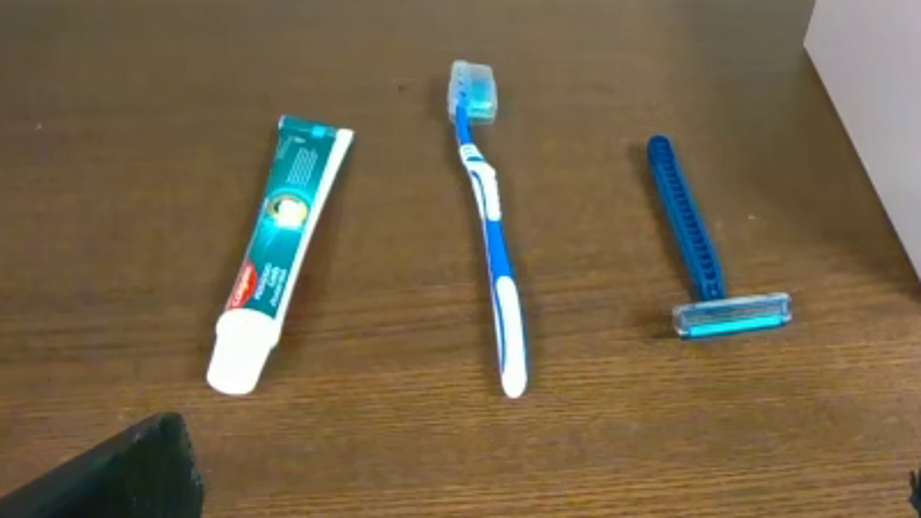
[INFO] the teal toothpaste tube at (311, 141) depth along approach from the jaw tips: 24.3cm
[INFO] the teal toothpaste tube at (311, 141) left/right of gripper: left
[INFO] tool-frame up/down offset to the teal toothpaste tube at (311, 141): down 5.9cm
